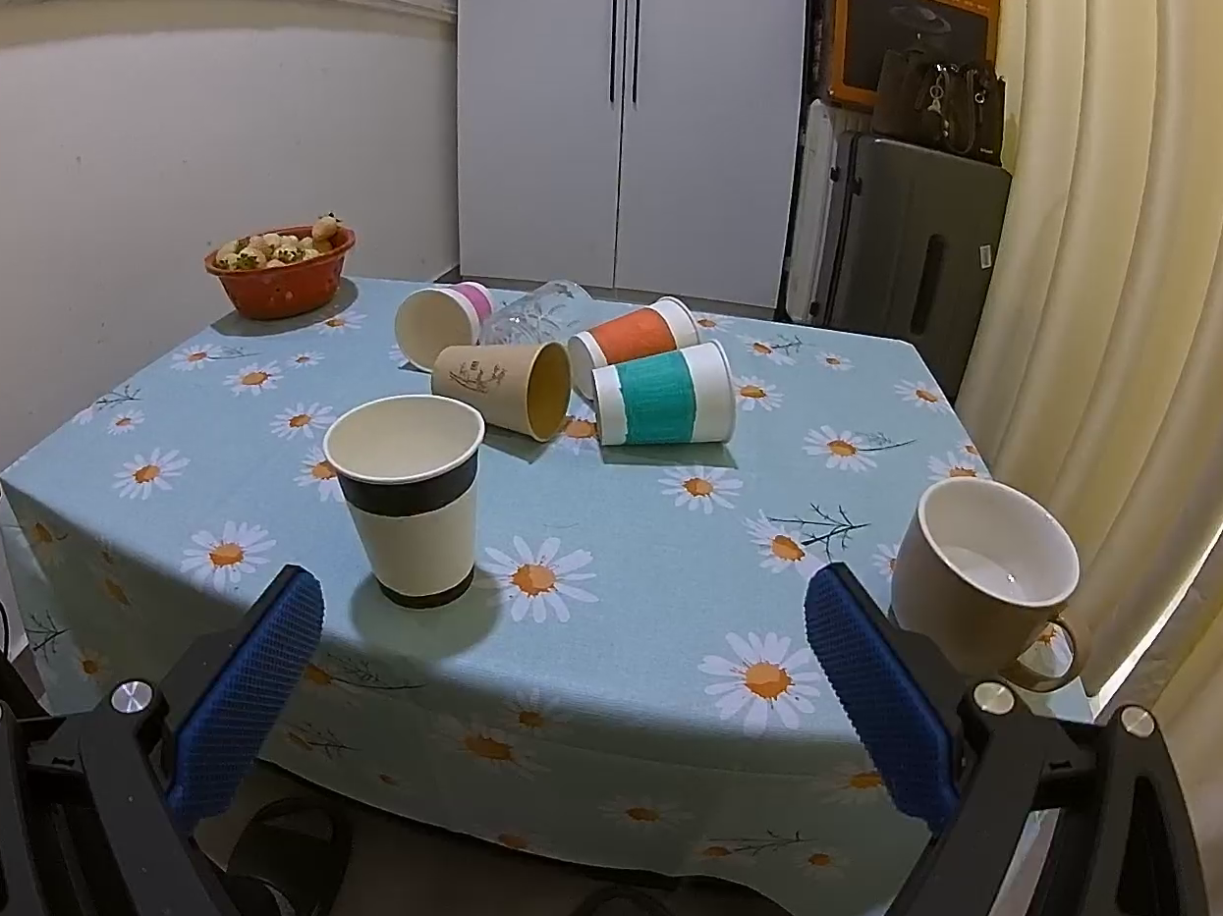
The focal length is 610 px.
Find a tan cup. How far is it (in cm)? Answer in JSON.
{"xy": [520, 386], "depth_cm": 40.2}
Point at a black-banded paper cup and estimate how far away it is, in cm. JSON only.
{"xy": [406, 457], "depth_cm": 28.7}
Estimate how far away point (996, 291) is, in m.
1.039
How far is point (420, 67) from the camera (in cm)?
148.0
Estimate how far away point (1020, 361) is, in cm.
98.0
